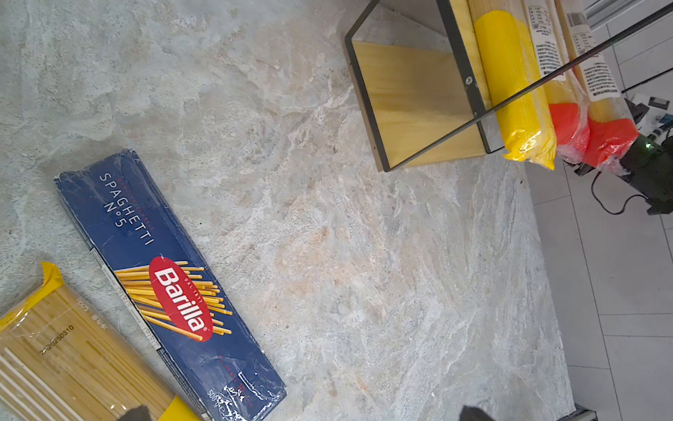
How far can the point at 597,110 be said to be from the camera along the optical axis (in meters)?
0.456

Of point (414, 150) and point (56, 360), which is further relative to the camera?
point (414, 150)

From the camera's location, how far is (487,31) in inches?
15.76

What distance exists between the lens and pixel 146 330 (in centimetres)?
27.6

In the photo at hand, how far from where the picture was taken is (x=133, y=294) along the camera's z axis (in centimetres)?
27.0

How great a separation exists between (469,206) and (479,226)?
0.142ft

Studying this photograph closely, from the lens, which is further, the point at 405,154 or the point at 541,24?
the point at 405,154

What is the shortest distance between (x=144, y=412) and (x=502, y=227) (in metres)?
0.735

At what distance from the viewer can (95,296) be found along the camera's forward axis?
11.02 inches

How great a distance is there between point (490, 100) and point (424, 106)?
0.866 ft

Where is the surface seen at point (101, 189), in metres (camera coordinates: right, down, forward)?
(-0.208, -0.017, 0.276)

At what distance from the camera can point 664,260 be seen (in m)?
0.663

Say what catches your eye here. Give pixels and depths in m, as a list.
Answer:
- yellow pack (62,382): 0.233 m

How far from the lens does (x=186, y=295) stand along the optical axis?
0.961 feet

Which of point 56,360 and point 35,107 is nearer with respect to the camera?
point 56,360

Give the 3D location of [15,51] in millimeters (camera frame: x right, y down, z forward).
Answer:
(-297, -138, 288)

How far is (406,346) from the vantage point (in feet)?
1.570

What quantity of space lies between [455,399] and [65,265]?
1.743 ft
